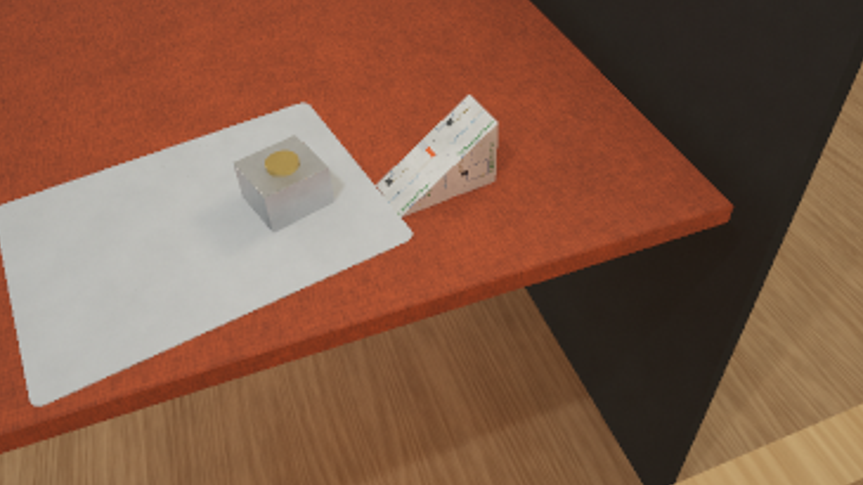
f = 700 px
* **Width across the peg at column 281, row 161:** 0.035 m
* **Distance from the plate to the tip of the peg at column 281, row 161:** 0.006 m
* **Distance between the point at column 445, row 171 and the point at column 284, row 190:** 0.165 m
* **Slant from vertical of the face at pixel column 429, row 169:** 56°
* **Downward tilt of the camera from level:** 47°
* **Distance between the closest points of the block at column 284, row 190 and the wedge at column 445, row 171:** 0.050 m
